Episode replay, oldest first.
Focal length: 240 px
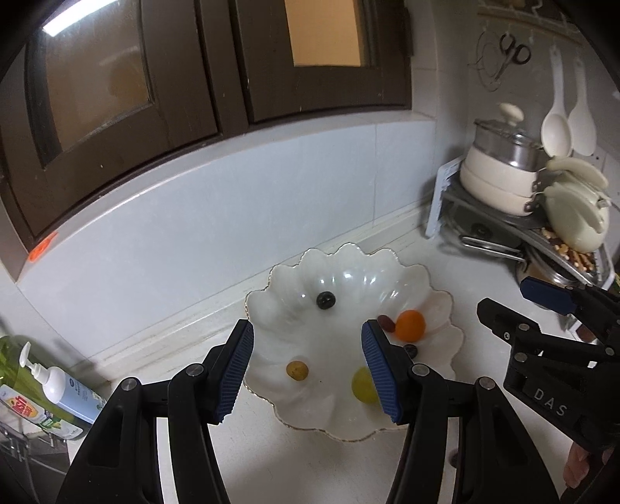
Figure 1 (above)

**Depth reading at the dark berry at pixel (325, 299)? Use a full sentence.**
The dark berry at pixel (325, 299) is at a depth of 14.1 inches.

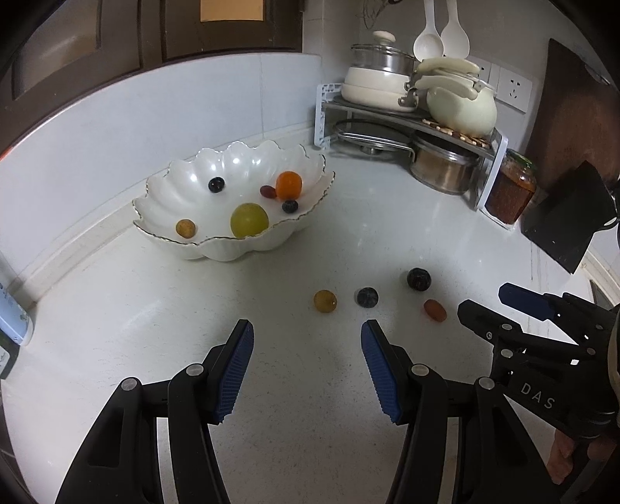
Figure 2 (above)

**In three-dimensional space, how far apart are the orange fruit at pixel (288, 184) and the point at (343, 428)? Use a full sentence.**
Going straight from the orange fruit at pixel (288, 184) to the point at (343, 428) covers 12.2 inches.

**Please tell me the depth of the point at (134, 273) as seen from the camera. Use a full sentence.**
The point at (134, 273) is at a depth of 10.5 inches.

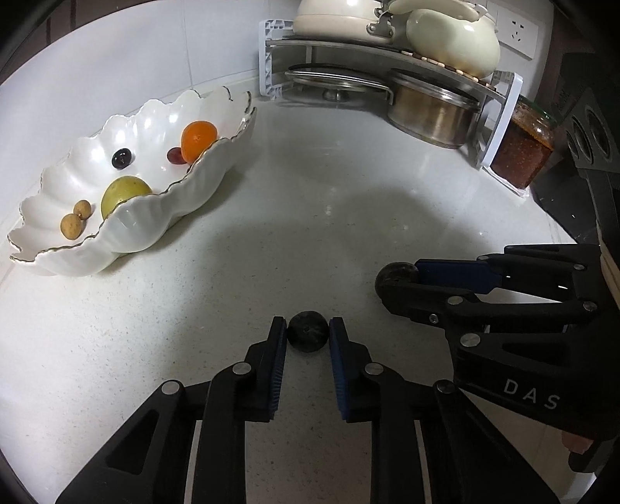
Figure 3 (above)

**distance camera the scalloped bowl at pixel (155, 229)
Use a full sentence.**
In this image, the depth of the scalloped bowl at pixel (155, 229) is roughly 5.0 inches.

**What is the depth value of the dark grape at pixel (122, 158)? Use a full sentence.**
Relative to the camera, the dark grape at pixel (122, 158) sits at a depth of 8.4 inches.

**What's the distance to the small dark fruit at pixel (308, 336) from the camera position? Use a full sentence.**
Measured from the camera, the small dark fruit at pixel (308, 336) is 4.6 inches away.

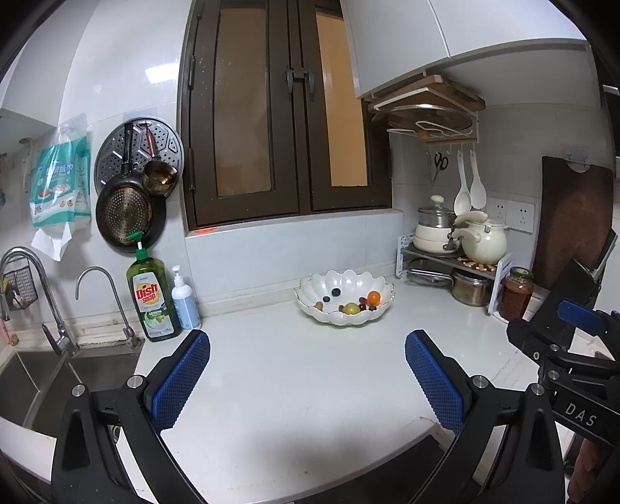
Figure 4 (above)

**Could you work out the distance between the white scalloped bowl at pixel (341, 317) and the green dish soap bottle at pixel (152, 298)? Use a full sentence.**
The real-world distance between the white scalloped bowl at pixel (341, 317) and the green dish soap bottle at pixel (152, 298) is approximately 18.9 inches.

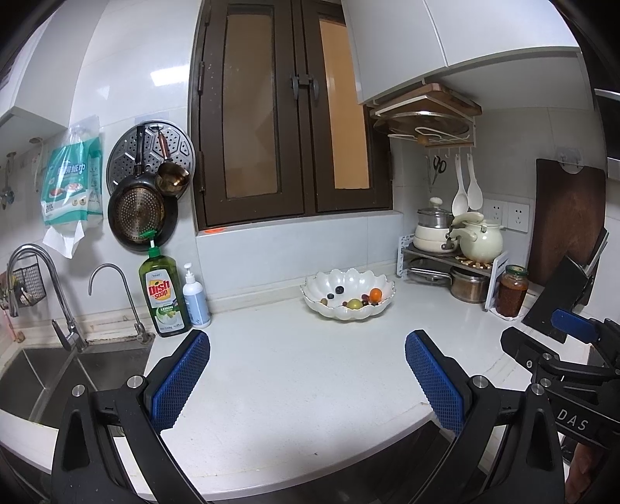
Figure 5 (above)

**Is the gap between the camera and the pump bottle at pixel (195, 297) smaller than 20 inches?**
No.

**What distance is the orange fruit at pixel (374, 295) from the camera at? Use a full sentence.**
The orange fruit at pixel (374, 295) lies at roughly 27.6 inches from the camera.

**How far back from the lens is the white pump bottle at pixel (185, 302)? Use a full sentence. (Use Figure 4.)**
The white pump bottle at pixel (185, 302) lies at roughly 22.3 inches from the camera.

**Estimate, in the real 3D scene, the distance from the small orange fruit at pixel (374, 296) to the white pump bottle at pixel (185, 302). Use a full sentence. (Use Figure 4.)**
The 3D distance between the small orange fruit at pixel (374, 296) and the white pump bottle at pixel (185, 302) comes to 20.5 inches.

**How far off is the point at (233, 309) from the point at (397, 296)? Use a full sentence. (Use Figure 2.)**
The estimated distance from the point at (233, 309) to the point at (397, 296) is 7.1 inches.

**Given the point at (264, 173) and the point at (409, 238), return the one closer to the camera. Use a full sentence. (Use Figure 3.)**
Measured from the camera, the closer of the point at (264, 173) and the point at (409, 238) is the point at (409, 238).

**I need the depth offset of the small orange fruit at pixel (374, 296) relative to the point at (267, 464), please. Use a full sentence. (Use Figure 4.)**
Relative to the point at (267, 464), the small orange fruit at pixel (374, 296) is further back by 16.3 inches.

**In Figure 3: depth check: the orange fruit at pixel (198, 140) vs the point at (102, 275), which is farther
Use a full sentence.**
Of the orange fruit at pixel (198, 140) and the point at (102, 275), the one farther from the camera is the orange fruit at pixel (198, 140).

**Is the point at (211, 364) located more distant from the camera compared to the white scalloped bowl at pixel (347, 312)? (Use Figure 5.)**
No.

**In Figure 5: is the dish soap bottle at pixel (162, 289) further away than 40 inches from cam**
No.

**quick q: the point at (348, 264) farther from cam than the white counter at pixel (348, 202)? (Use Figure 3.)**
No.

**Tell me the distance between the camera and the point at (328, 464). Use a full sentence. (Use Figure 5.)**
The distance between the lens and the point at (328, 464) is 9.9 inches.

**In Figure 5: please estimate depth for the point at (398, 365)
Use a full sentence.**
The point at (398, 365) lies at roughly 17.7 inches from the camera.

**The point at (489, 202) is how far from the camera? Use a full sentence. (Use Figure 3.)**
The distance from the camera to the point at (489, 202) is 8.9 inches.

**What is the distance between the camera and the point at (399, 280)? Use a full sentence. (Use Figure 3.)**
The distance between the lens and the point at (399, 280) is 5.1 inches.

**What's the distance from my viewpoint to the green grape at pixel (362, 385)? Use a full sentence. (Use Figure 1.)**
The range from the camera to the green grape at pixel (362, 385) is 9.4 inches.

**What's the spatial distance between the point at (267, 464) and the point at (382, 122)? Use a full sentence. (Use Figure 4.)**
Measured point to point, the point at (267, 464) and the point at (382, 122) are 34.2 inches apart.

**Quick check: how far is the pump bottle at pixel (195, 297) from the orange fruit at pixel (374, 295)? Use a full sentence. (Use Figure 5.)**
The segment joining the pump bottle at pixel (195, 297) and the orange fruit at pixel (374, 295) has a length of 20.5 inches.

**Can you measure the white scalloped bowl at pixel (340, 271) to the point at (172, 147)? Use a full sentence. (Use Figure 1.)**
The direct distance between the white scalloped bowl at pixel (340, 271) and the point at (172, 147) works out to 12.4 inches.

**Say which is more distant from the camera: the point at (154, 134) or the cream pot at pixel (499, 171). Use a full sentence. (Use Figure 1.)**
In terms of distance to the camera, between the point at (154, 134) and the cream pot at pixel (499, 171) the larger belongs to the cream pot at pixel (499, 171).

